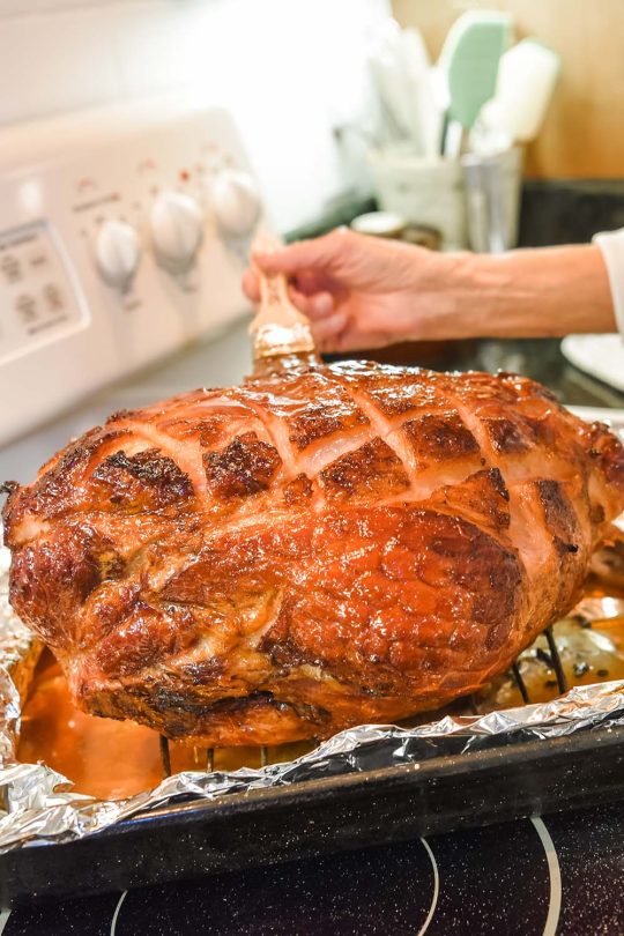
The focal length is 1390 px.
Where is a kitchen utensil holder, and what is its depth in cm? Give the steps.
Location: (440, 192)
Opposite edges: (372, 177), (519, 208)
Span in pixels = √((519 − 372)² + (208 − 177)²) = 150 px
True span ≈ 15.0 cm
Distance from the camera = focal length × true span / span in pixels = 1390 × 15.0 / 150 = 139.0 cm
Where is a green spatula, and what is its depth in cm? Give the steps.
Location: (473, 64)
Opposite edges: (450, 154), (485, 10)
Span in pixels = √((485 − 450)² + (154 − 10)²) = 148 px
True span ≈ 14.0 cm
Distance from the camera = focal length × true span / span in pixels = 1390 × 14.0 / 148 = 131.5 cm
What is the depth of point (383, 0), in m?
1.465
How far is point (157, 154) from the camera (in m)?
1.099
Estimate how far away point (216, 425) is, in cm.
82.7
